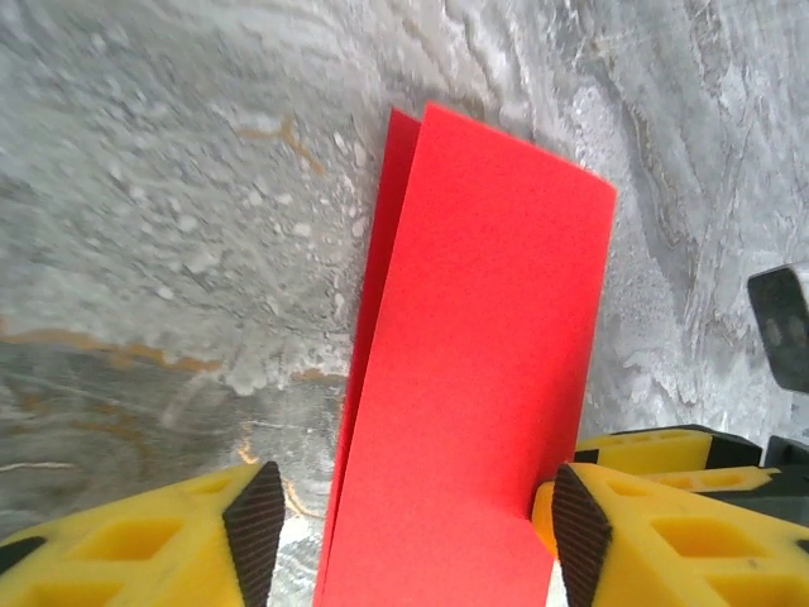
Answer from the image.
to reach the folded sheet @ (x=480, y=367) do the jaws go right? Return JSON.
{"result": true}
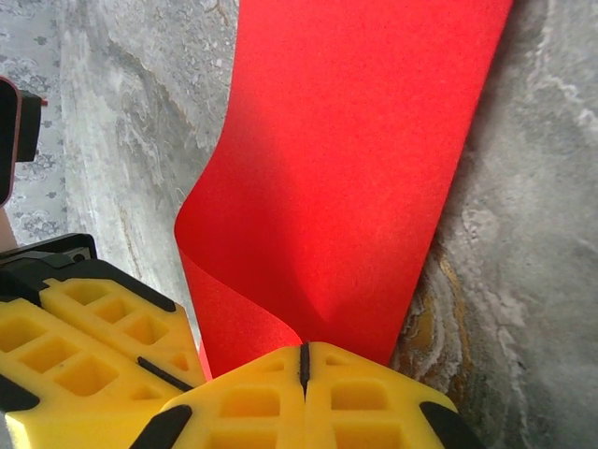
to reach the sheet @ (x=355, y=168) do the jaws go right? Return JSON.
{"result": true}
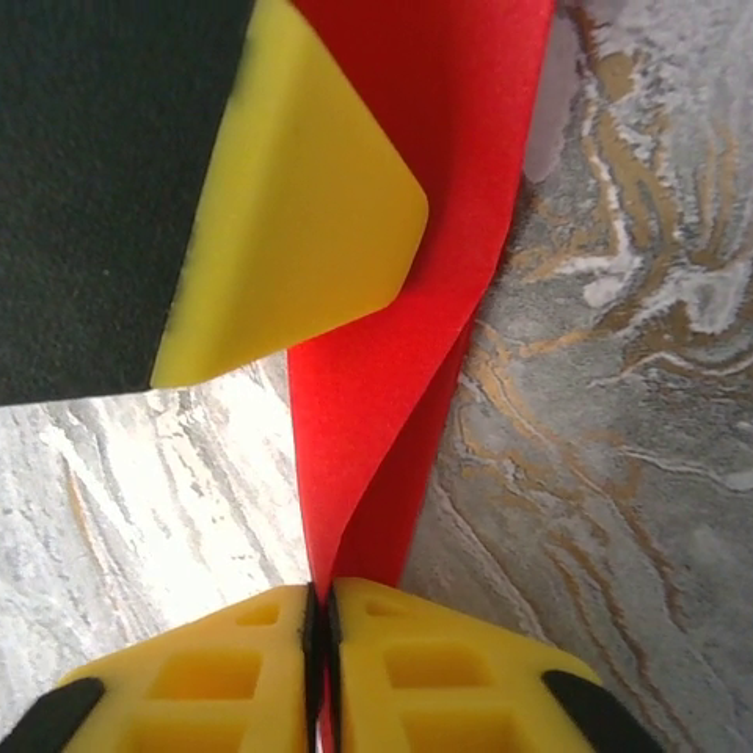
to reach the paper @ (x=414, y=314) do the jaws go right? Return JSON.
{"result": true}
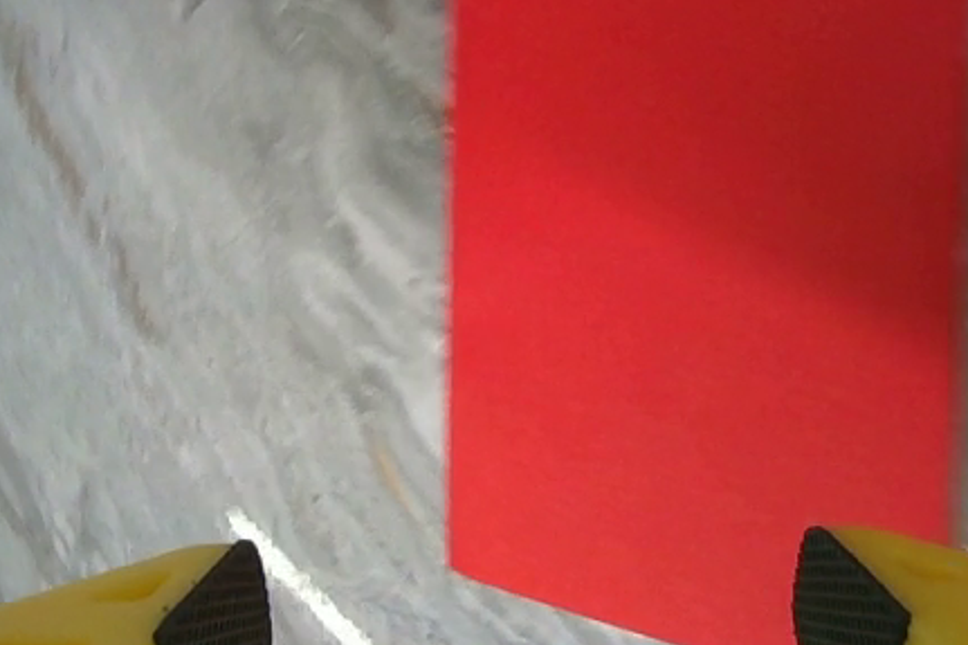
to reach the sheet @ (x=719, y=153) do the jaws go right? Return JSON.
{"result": true}
